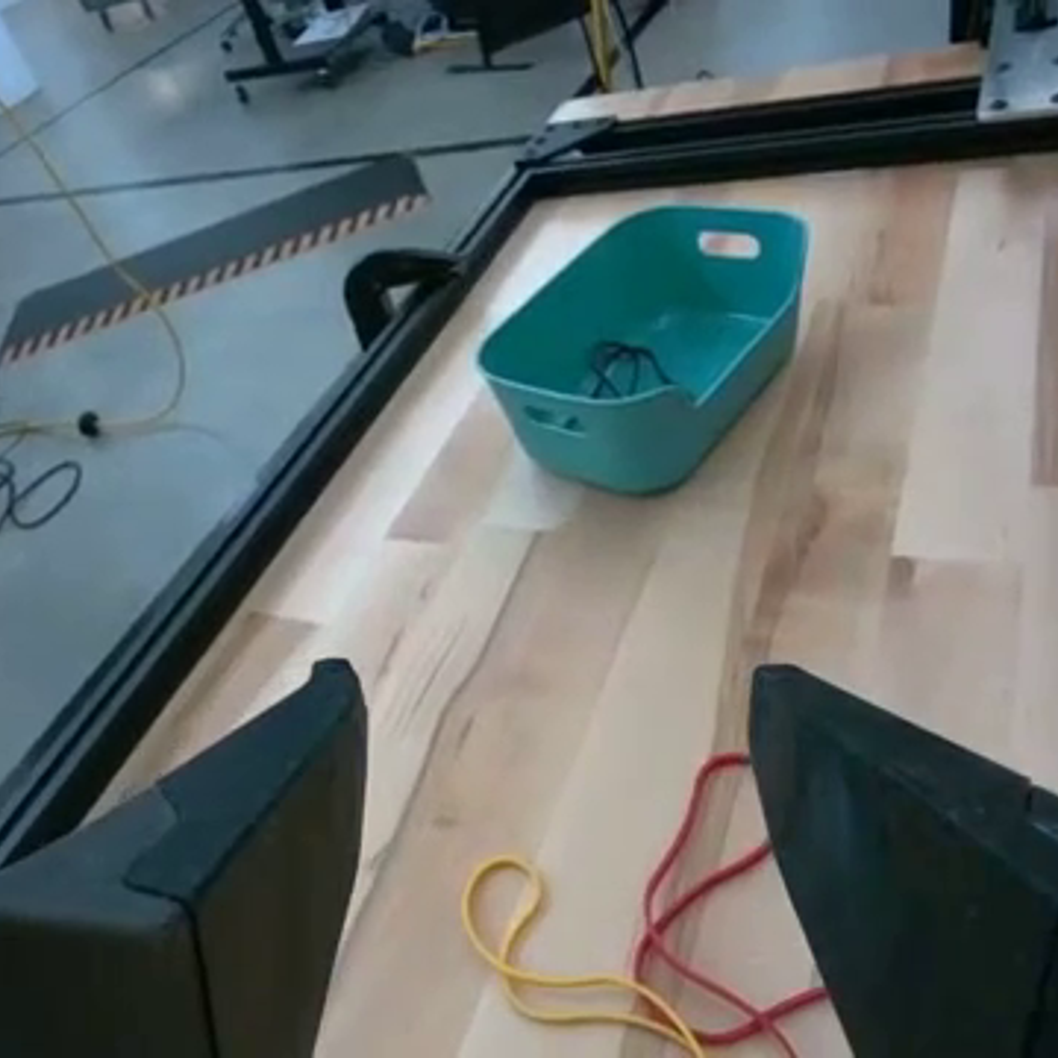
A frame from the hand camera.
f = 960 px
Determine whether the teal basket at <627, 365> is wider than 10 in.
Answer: no
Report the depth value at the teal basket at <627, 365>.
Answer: approximately 19.1 in
